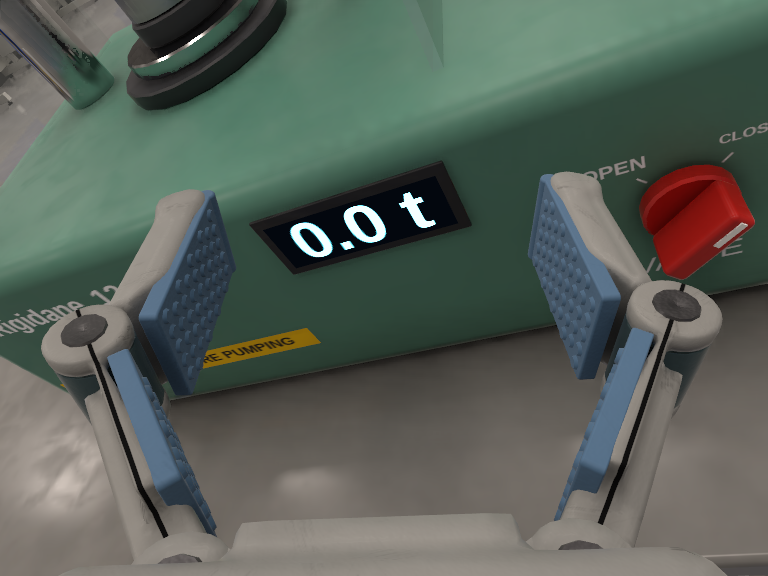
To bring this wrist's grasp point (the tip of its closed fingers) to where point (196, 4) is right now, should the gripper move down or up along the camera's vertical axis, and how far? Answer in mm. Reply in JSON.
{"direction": "up", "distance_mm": 126}

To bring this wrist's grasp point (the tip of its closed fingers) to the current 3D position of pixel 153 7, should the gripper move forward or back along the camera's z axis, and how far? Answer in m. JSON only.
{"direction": "forward", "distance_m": 0.129}

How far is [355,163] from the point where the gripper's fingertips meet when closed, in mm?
61

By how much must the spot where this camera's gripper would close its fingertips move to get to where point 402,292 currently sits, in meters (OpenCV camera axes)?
(0.009, 0.014, 0.103)

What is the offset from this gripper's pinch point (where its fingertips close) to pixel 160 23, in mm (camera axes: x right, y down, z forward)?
(-108, -117, 133)

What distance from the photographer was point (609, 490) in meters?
0.078

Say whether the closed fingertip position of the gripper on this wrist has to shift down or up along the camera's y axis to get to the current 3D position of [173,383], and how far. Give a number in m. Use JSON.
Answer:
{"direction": "down", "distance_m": 0.032}

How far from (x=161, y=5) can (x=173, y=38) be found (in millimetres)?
15

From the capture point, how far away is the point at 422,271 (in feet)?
0.746

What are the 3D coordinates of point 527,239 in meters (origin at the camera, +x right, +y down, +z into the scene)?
(0.054, -0.018, 0.209)

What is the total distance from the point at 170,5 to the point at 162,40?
18mm

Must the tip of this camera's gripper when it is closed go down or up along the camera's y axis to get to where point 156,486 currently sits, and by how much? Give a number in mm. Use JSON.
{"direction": "down", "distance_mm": 40}

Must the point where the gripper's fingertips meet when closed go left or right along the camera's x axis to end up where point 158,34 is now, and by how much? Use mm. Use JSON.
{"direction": "left", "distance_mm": 111}

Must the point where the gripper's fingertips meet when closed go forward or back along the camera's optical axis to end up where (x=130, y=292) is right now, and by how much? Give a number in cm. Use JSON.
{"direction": "back", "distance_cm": 3.0}

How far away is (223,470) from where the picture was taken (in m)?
0.295

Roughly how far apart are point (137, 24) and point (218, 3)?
0.140ft

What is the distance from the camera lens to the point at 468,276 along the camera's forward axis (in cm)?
22.8

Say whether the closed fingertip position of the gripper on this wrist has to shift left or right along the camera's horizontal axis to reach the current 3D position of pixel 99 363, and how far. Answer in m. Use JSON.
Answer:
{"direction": "left", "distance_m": 0.047}

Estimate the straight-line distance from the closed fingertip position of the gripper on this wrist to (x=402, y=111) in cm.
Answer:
6.7

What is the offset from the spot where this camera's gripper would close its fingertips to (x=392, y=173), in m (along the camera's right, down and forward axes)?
(0.004, -0.027, 0.052)
